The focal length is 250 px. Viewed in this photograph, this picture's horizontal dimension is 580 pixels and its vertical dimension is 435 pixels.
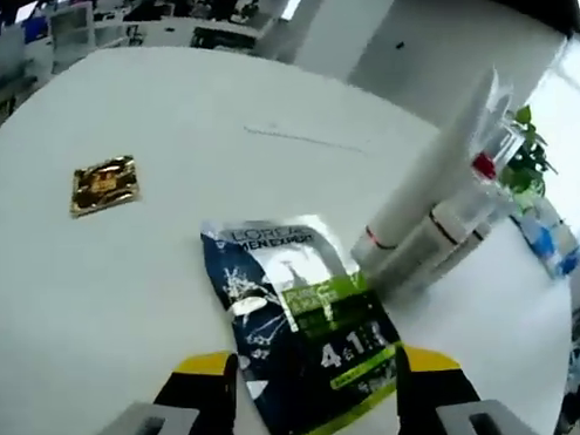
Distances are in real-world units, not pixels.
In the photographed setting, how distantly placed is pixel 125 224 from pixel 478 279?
398 mm

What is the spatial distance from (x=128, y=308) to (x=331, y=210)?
19.6 cm

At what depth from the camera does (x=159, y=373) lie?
100 millimetres

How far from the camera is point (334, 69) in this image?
233.2 centimetres

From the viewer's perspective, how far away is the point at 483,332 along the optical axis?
19.2cm

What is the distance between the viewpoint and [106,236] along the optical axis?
0.143 meters

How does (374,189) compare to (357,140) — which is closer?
(374,189)

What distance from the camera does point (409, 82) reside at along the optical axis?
91.00 inches

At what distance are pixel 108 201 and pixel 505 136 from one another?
31.3cm

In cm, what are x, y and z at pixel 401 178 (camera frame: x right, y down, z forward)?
(17.8, -6.6, 37.2)

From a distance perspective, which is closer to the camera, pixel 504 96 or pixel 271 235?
pixel 504 96

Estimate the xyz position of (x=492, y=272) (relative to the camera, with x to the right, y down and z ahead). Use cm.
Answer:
(31.8, 8.1, 28.9)

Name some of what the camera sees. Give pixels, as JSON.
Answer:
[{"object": "round white table", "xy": [79, 310]}, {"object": "small gold packet", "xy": [103, 184]}]

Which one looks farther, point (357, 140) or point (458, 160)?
point (357, 140)

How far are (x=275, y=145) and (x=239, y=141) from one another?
46 millimetres

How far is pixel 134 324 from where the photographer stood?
11.3 cm

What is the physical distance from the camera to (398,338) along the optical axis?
156mm

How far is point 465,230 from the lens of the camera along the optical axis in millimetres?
124
